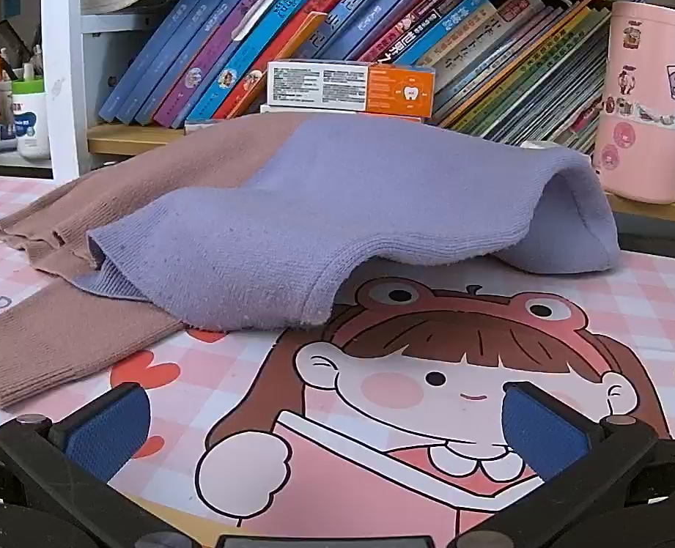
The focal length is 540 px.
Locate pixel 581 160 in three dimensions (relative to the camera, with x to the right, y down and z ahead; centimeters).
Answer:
(16.1, -7.3, 33.0)

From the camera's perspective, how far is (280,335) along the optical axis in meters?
0.278

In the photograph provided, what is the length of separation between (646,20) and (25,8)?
922 mm

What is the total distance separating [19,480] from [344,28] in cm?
49.0

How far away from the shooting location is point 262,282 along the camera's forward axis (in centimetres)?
23.3

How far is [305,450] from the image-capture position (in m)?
0.204

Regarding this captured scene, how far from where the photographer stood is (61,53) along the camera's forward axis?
45.7 cm

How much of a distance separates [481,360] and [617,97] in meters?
0.268

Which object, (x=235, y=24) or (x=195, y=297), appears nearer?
(x=195, y=297)

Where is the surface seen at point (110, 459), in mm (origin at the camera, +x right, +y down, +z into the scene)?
(-48, 40, 105)

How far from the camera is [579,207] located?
13.70 inches

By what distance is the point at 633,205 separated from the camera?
409 millimetres

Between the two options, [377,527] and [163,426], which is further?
[163,426]

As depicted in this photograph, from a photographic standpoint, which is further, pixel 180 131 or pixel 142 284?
pixel 180 131

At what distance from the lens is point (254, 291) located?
0.241 metres

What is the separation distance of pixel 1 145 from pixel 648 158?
2.438 ft

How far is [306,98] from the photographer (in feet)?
1.493
